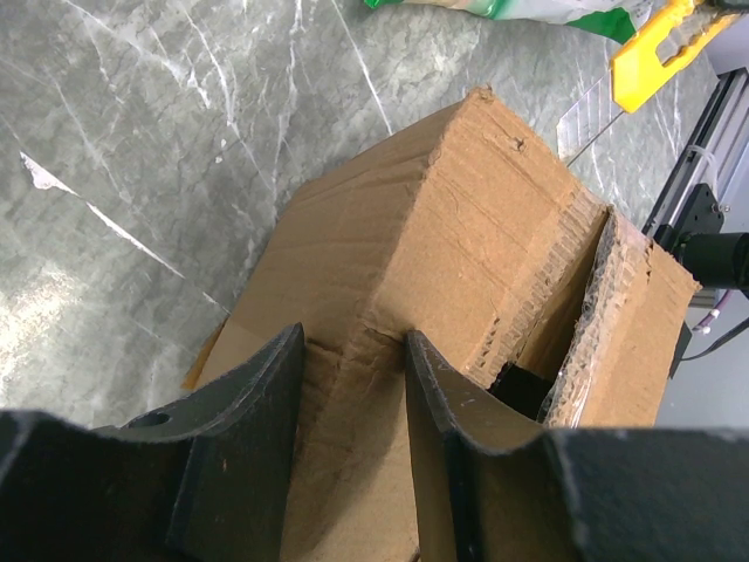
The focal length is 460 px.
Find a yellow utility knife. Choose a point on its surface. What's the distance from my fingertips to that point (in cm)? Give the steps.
Where the fingertips would meet: at (354, 338), depth ≈ 14.9 cm
Yellow utility knife: at (648, 61), depth ≈ 15.6 cm
Forward = object depth - fingertip depth = 15.6 - 14.9 = 0.7 cm
Right of the fingertips ≈ 10.1 cm
Down from the fingertips ≈ -9.4 cm
Total distance = √(forward² + right² + down²) = √(0.7² + 10.1² + (-9.4)²) = 13.8 cm
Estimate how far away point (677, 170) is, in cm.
54.2
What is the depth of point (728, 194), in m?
0.600
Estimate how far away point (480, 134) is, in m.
0.150
